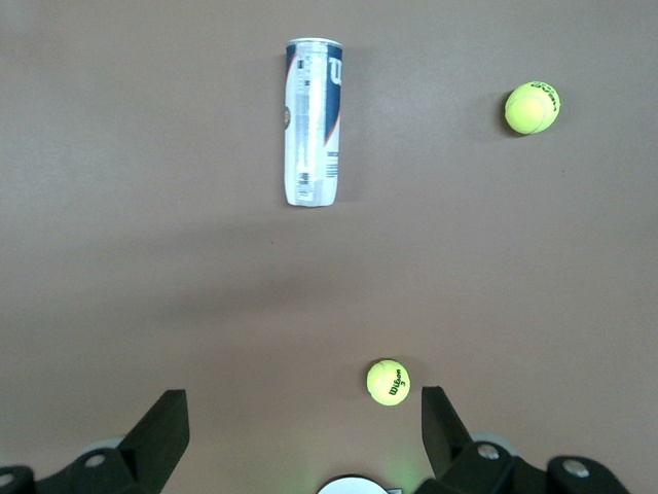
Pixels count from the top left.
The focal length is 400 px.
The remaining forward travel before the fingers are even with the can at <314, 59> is 34.6 centimeters.
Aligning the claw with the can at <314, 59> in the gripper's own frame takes 0.7 centimeters to the left and 25.0 centimeters up.
